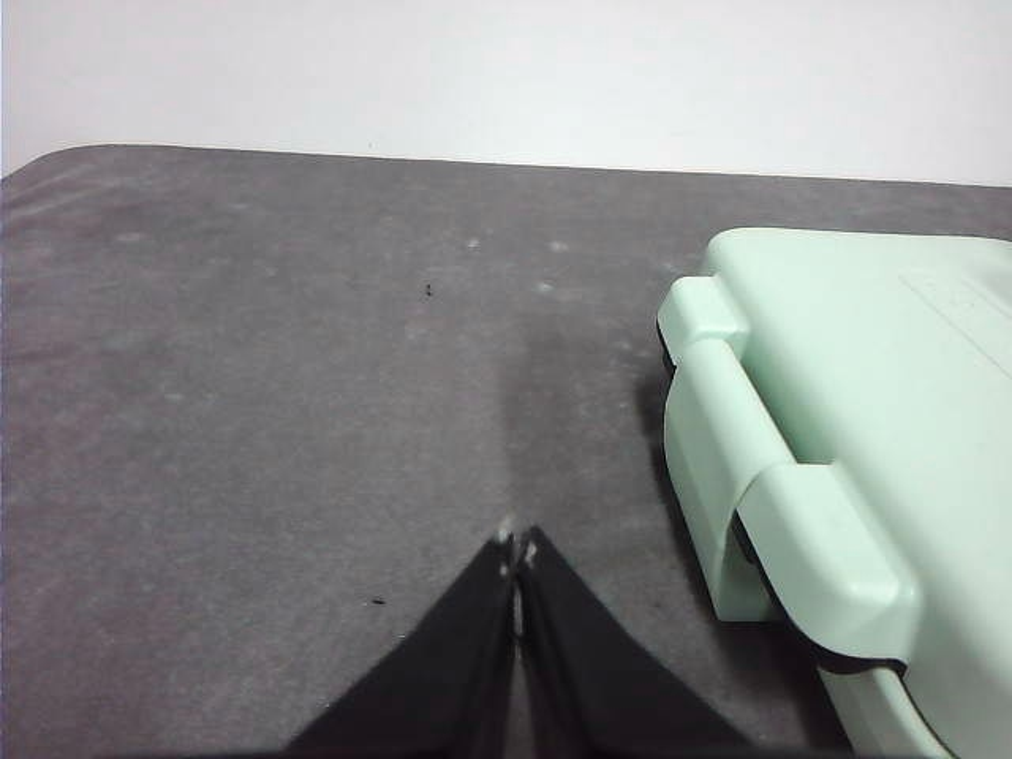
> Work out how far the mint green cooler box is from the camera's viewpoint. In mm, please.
216
